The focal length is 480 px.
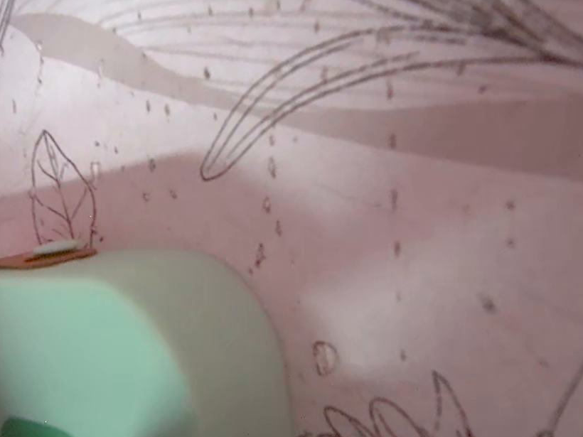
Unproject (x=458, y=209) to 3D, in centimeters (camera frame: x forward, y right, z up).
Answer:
(8.0, 2.5, 0.1)

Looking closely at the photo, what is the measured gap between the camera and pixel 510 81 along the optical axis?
75 millimetres

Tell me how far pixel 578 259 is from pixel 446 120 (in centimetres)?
2.6

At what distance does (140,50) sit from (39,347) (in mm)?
65

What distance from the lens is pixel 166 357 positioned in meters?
0.078

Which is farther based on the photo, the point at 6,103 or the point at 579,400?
the point at 6,103

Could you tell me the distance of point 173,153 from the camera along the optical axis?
105 mm

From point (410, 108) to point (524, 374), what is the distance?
0.138ft

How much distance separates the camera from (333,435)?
0.313ft

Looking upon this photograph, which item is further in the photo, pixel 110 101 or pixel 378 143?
pixel 110 101

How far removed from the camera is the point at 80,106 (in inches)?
4.61

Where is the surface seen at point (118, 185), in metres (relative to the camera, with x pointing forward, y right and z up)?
(0.114, -0.043, 0.008)

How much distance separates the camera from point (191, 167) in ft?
0.338

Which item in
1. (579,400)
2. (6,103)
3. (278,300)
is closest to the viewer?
(579,400)

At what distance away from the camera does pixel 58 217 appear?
0.127 m

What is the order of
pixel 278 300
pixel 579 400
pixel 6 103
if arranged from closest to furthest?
pixel 579 400, pixel 278 300, pixel 6 103

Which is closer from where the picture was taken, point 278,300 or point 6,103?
point 278,300

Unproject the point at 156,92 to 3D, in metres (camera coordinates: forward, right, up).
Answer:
(0.105, -0.031, 0.026)

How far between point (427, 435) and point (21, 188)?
12.3cm

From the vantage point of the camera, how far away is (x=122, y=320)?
8.1 cm

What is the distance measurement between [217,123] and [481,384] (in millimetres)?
65

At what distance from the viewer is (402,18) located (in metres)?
0.080
